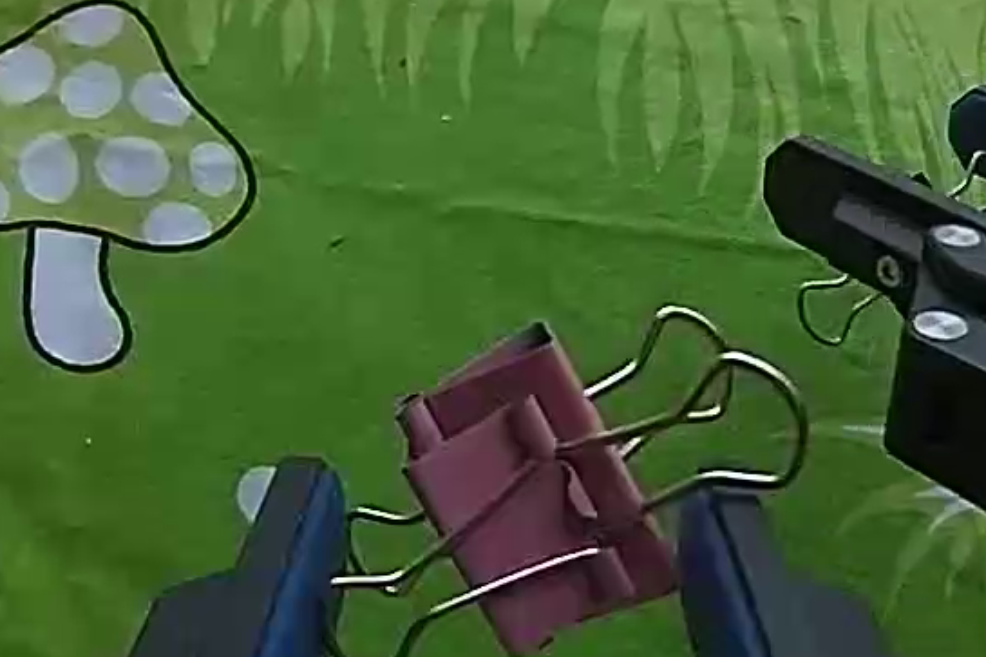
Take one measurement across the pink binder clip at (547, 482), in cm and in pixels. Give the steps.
Physical size: about 3.0 cm
Edge pixels: (489, 349), (604, 612)
Size in the image = sqrt((604 - 489)^2 + (612 - 349)^2) = 287 px
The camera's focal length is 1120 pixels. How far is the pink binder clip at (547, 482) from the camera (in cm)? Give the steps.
Depth = focal length * physical size / size in the image = 1120 * 3.0 / 287 = 11.7 cm
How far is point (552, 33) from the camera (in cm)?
23.8
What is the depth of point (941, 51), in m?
0.297
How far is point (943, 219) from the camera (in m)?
0.164
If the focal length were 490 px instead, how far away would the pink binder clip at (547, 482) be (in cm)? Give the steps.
Depth = focal length * physical size / size in the image = 490 * 3.0 / 287 = 5.1 cm
